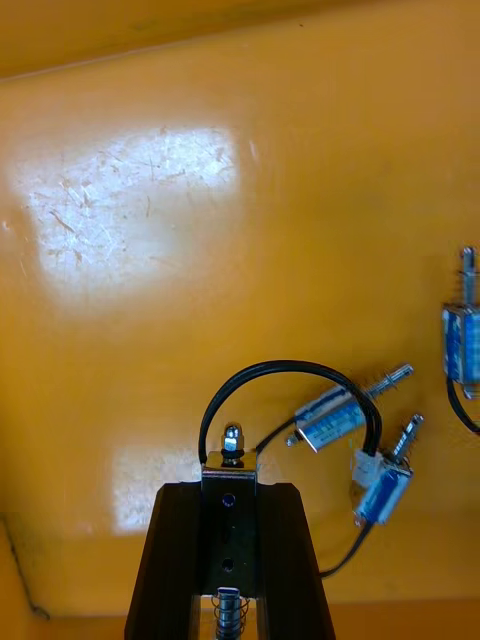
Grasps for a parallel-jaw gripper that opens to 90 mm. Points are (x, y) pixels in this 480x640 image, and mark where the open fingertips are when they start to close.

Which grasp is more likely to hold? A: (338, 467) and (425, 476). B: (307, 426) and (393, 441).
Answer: A

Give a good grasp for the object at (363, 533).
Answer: [[335, 472], [425, 486]]

